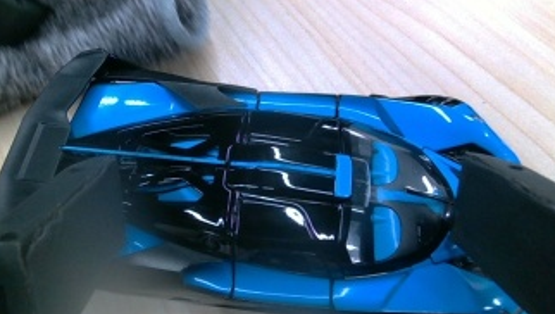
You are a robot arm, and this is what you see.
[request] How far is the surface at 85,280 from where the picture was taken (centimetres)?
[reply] Roughly 7 cm from the viewpoint.
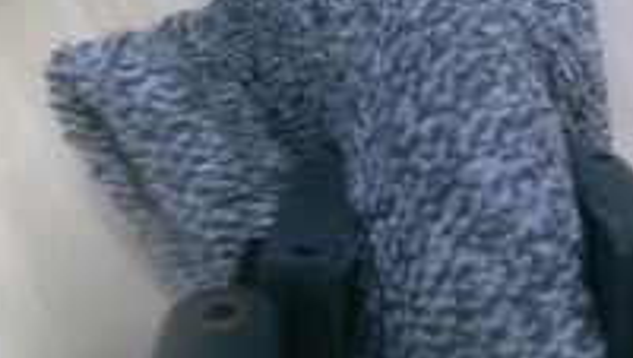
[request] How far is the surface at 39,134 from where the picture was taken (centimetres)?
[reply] Roughly 14 cm from the viewpoint.
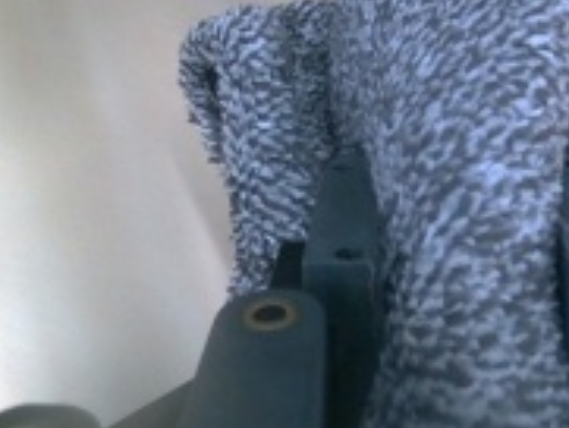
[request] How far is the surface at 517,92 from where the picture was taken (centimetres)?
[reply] Roughly 8 cm from the viewpoint.
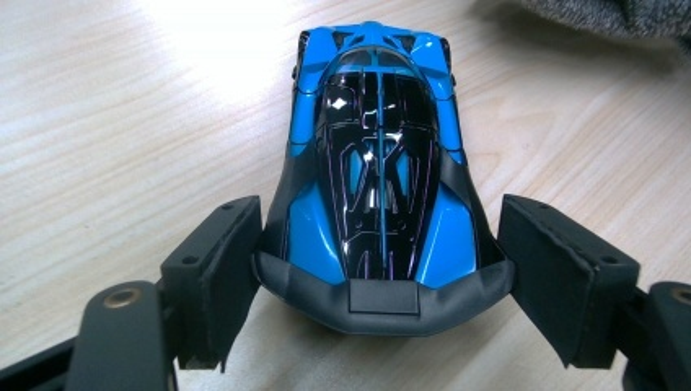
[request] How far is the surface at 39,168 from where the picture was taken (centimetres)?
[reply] Roughly 14 cm from the viewpoint.
